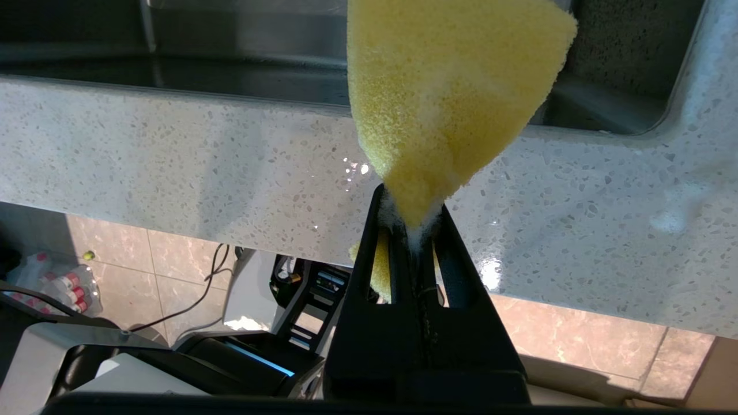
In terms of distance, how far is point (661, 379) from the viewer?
1.150 meters

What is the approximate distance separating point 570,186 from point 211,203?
0.749 feet

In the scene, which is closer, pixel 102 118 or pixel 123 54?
pixel 102 118

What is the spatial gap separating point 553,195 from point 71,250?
6.459 feet

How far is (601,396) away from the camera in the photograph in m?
1.216

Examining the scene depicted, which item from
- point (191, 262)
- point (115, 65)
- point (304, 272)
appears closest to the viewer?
point (115, 65)

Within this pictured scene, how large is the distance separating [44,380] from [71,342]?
0.045 m

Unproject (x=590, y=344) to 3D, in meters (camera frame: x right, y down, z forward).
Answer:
(0.700, 0.434, 1.176)

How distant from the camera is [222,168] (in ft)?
0.813

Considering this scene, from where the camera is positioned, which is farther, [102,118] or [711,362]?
[711,362]

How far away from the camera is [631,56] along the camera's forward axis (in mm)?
233

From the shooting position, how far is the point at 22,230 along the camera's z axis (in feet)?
5.310

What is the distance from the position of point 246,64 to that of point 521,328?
1163 millimetres

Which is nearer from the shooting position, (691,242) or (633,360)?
(691,242)

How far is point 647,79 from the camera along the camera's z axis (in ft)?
0.696

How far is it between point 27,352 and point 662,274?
55.5 cm

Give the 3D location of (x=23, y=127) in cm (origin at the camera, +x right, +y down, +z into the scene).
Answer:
(-25.8, -6.1, 27.2)

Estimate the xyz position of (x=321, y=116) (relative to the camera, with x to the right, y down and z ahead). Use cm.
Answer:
(-2.9, -5.5, 21.9)

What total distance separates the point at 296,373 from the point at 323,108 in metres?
0.458

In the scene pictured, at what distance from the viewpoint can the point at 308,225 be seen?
0.250 metres

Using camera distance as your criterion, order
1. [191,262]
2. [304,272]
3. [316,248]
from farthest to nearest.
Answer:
[191,262], [304,272], [316,248]

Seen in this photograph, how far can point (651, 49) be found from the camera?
0.694 feet

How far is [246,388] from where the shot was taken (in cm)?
42.4
